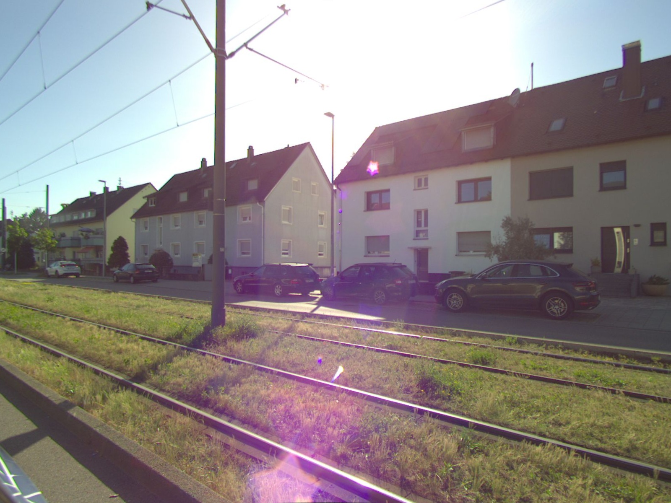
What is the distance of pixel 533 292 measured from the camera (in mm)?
11630

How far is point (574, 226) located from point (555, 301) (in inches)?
387

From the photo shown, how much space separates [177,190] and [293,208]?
58.5 ft

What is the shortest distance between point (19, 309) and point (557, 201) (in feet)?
70.7

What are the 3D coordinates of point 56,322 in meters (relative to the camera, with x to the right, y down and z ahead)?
(-6.47, 1.59, 9.62)

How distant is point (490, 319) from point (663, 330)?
3759 mm

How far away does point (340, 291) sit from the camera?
52.6 feet

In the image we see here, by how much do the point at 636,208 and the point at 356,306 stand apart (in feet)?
42.3

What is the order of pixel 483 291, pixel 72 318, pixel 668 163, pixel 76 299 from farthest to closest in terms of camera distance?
1. pixel 668 163
2. pixel 76 299
3. pixel 483 291
4. pixel 72 318

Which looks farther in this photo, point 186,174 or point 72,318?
point 186,174

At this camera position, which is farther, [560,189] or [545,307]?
[560,189]

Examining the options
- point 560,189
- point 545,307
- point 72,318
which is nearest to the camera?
point 72,318

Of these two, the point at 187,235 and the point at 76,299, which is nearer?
the point at 76,299

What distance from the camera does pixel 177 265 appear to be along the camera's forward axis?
41610 millimetres

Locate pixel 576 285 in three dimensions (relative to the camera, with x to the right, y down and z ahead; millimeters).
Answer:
(6309, 875, 11074)

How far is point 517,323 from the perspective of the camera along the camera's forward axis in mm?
10618

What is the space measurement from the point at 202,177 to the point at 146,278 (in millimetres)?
20888

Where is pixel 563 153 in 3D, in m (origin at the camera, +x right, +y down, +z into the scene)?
(10.73, -4.48, 19.84)

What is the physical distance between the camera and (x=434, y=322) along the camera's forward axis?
10670 millimetres

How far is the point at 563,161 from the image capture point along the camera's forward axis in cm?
1981

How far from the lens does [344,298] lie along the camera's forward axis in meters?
16.7

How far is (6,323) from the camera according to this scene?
9501mm

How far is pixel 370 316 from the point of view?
38.5 feet
